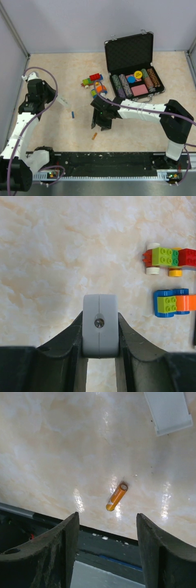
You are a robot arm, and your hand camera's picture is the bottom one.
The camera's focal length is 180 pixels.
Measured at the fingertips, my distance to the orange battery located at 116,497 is 4.7 cm.
